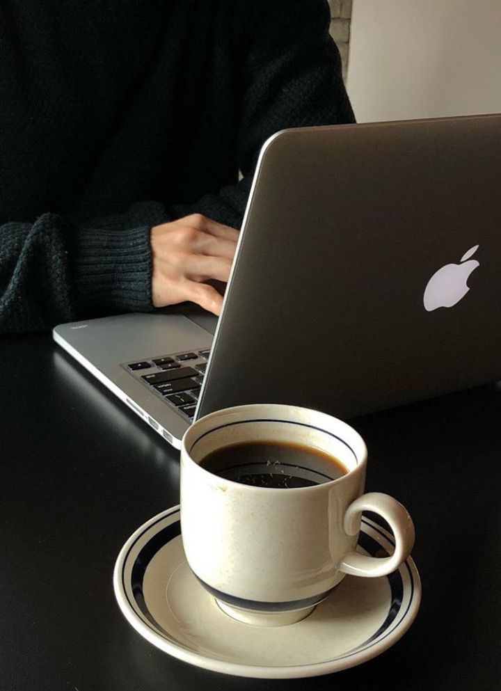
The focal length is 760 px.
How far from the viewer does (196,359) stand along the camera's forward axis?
2.48 ft

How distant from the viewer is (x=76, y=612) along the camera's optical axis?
429 mm

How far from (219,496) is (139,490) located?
0.62 feet

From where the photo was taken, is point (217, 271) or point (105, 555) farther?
point (217, 271)

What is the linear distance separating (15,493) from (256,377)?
195 millimetres

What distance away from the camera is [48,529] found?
506 mm

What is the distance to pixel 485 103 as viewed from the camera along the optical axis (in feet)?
7.65

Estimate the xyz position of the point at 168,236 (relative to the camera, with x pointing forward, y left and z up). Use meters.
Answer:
(0.96, 0.10, 0.14)

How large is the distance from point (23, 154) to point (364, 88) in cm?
176

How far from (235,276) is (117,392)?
0.23m

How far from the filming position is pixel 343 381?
2.05 feet

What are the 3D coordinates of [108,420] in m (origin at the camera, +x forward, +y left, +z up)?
(0.66, 0.12, -0.07)

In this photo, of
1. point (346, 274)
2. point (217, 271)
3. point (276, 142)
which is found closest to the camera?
point (276, 142)

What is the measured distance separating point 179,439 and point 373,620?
0.79 ft

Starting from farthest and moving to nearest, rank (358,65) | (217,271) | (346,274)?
(358,65)
(217,271)
(346,274)

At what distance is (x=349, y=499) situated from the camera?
397 mm

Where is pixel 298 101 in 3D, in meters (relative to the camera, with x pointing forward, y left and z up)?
(1.29, -0.08, 0.41)

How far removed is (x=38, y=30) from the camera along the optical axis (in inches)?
46.9

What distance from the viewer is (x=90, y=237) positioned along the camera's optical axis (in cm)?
96

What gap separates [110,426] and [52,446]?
2.2 inches

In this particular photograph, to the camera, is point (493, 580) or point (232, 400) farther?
point (232, 400)

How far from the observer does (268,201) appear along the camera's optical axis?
0.49 m

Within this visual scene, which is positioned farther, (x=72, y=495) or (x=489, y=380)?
(x=489, y=380)
